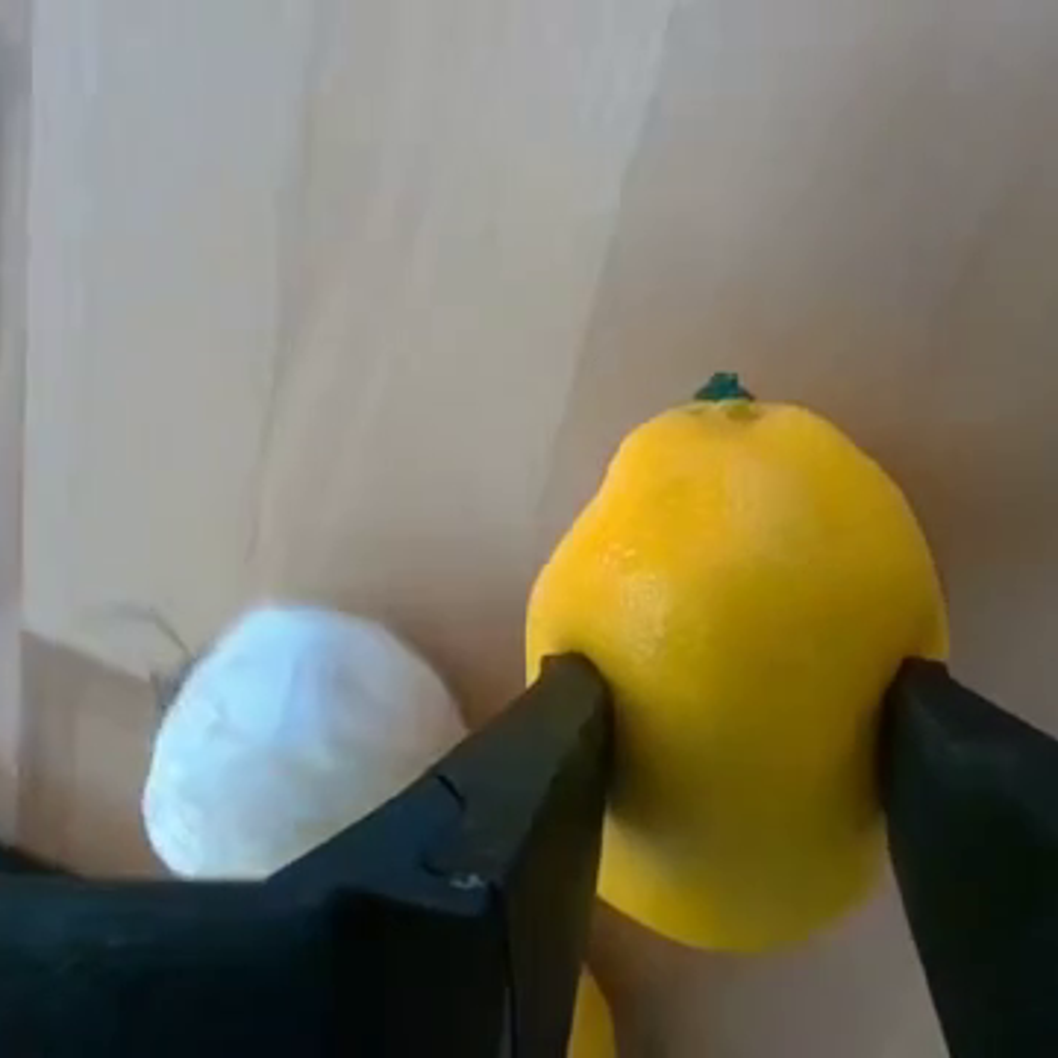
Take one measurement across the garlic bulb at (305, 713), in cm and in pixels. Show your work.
Physical size ≈ 4.6 cm
Opposite edges: (145, 820), (405, 647)
Apparent size = sqrt((405 - 145)^2 + (820 - 647)^2) = 312 px
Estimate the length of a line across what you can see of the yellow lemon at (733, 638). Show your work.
Physical size ≈ 5.9 cm
Opposite edges: (644, 923), (804, 413)
Apparent size = sqrt((804 - 644)^2 + (923 - 413)^2) = 535 px
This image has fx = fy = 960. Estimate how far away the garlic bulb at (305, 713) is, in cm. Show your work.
Depth = focal length * physical size / apparent size = 960 * 4.6 / 312 = 14.2 cm
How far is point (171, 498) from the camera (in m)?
0.167
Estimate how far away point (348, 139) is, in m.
0.138
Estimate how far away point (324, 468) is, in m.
0.159
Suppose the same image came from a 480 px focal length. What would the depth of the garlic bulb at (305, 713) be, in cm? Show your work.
Depth = focal length * physical size / apparent size = 480 * 4.6 / 312 = 7.1 cm
